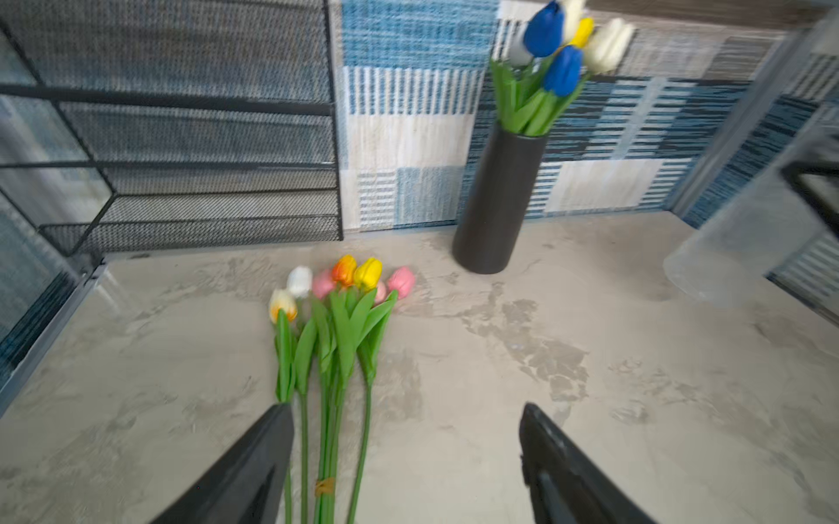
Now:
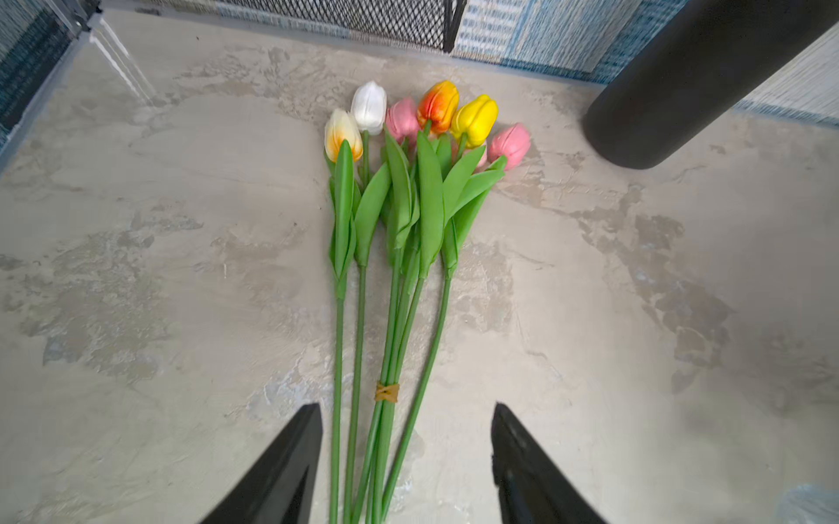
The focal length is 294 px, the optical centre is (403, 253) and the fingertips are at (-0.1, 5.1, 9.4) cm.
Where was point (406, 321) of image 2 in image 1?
[335, 426]
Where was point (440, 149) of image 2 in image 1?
[348, 297]
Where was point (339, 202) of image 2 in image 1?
[280, 352]
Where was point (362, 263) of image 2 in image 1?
[302, 392]
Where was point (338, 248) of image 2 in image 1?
[282, 386]
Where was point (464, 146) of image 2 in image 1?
[363, 291]
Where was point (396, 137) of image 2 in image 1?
[320, 296]
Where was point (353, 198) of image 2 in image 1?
[291, 346]
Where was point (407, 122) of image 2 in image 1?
[326, 285]
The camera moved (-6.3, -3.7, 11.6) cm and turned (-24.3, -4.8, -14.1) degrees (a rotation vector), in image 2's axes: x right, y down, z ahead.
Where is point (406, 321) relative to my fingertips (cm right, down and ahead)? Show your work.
In image 1: (335, 426)
Lens distortion: small
With the camera's turn undone = (335, 426) rotated by (24.3, 4.8, 14.1) degrees = (347, 269)
Parallax in x = 347 - 406 = -59 px
Pixels from centre = 347 - 403 = -56 px
Depth = (focal length · move right - pixels from centre · move ahead) / parallax = (294 · (-6.3) - (-56) · 11.6) / (-59) = (-1852.2 - (-649.6)) / (-59) = -1202.6 / (-59) = 20.4 cm
Right of the camera ≈ 0.2 cm
Down from the camera ≈ 4.4 cm
Offset = (right, down, depth) - fingertips = (0.2, 4.4, 20.4) - (-0.1, 5.1, 9.4) = (0.3, -0.7, 11.0) cm
Between the fingers? no
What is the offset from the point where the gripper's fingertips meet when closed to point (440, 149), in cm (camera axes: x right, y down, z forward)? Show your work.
In image 1: (348, 297)
Lens distortion: small
With the camera's turn undone = (348, 297) rotated by (24.3, 4.8, 14.1) degrees = (378, 159)
Parallax in x = 378 - 440 = -62 px
Pixels from centre = 378 - 403 = -25 px
Depth = (focal length · move right - pixels from centre · move ahead) / parallax = (294 · (-6.3) - (-25) · 11.6) / (-62) = (-1852.2 - (-290)) / (-62) = -1562.2 / (-62) = 25.2 cm
Right of the camera ≈ 3.2 cm
Down from the camera ≈ -8.4 cm
Offset = (right, down, depth) - fingertips = (3.2, -8.4, 25.2) - (-0.1, 5.1, 9.4) = (3.3, -13.5, 15.8) cm
Between the fingers? no
